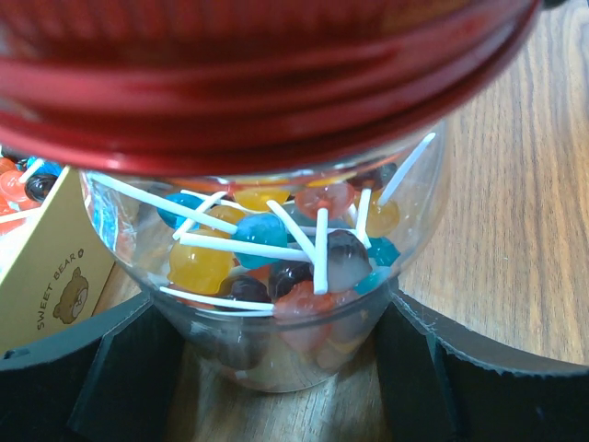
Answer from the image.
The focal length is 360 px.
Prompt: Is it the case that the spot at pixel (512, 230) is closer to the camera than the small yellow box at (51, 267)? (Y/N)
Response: N

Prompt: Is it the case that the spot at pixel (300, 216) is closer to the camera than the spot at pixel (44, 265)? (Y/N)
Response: Y

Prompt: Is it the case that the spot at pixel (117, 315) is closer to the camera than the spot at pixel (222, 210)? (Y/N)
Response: N

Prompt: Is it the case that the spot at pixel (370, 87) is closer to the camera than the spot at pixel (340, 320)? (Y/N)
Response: Y

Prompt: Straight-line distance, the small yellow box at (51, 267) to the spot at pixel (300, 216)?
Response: 9.9 cm

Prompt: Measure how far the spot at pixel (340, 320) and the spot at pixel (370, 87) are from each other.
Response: 5.3 cm

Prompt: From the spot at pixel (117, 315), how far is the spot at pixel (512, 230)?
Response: 17.3 cm

